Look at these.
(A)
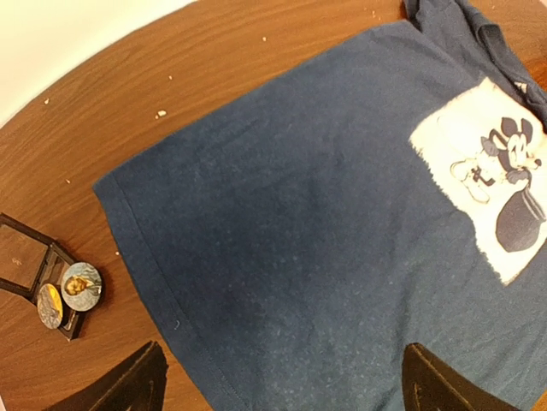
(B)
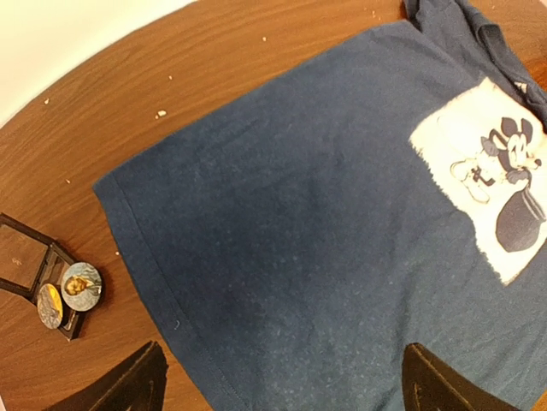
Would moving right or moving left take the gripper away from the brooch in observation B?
right
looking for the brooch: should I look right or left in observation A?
left
